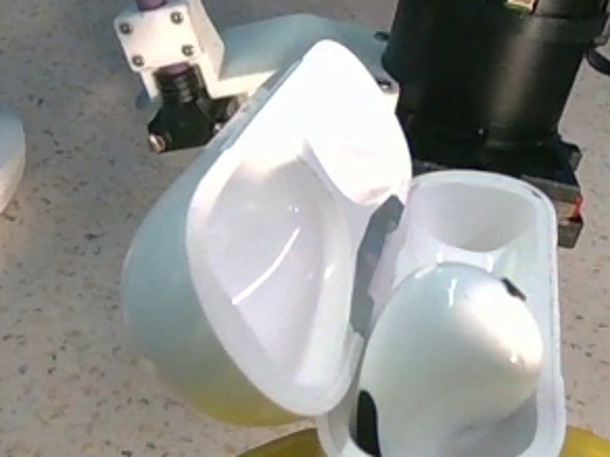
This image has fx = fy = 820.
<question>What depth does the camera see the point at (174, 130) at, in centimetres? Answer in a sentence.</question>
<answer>Along the camera's viewing axis, the point at (174, 130) is 23.0 cm out.</answer>
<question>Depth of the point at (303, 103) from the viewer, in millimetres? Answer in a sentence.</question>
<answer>The z-distance from the camera to the point at (303, 103) is 90 mm.</answer>
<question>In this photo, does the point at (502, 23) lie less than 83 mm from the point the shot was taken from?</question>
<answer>No.</answer>
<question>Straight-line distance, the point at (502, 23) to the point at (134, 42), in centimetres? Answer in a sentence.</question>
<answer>A string stretched from the point at (502, 23) to the point at (134, 42) would measure 9.5 cm.</answer>
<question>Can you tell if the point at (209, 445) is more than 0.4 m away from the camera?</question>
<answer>No.</answer>
